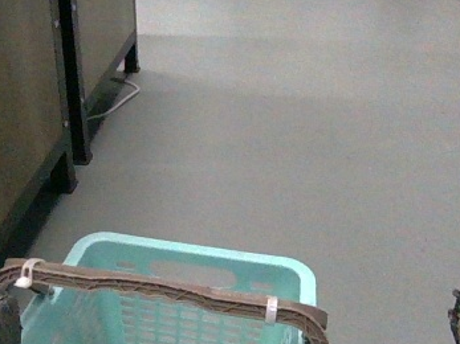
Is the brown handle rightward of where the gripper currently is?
Yes.
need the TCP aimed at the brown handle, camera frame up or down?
Down, as the camera sees it.
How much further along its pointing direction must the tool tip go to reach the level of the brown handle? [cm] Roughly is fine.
I'd say 21 cm.
